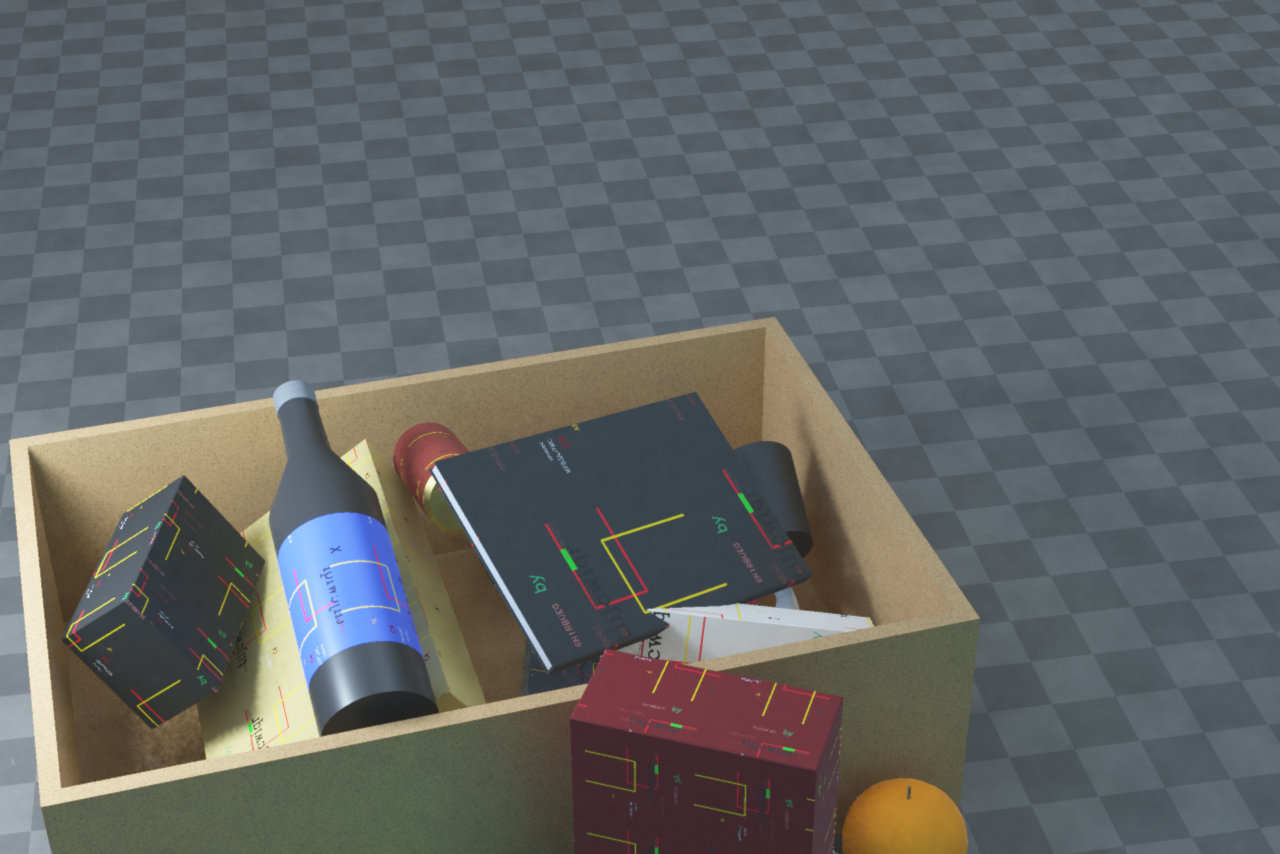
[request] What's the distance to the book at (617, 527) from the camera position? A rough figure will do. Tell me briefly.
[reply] The z-distance from the camera to the book at (617, 527) is 5 ft.
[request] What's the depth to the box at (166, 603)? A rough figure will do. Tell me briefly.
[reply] The range from the camera to the box at (166, 603) is 5 ft.
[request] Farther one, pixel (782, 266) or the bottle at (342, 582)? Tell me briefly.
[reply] Of the two, pixel (782, 266) and the bottle at (342, 582), the farther is pixel (782, 266).
